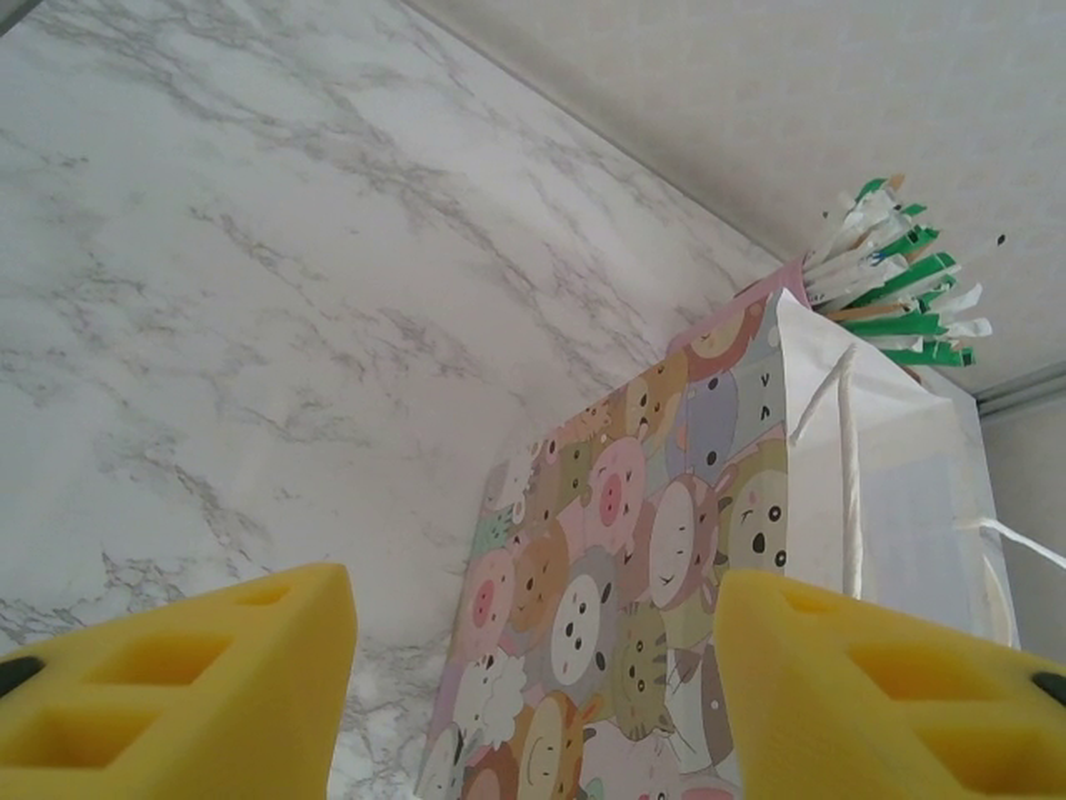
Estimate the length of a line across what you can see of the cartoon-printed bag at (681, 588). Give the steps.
Real size: about 33.7 cm
Edge pixels: (426, 759), (951, 408)
Size in pixels = sqrt((951 - 426)^2 + (759 - 408)^2) = 632 px
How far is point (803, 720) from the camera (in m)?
0.066
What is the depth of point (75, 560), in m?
0.330
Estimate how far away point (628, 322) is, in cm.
61.2
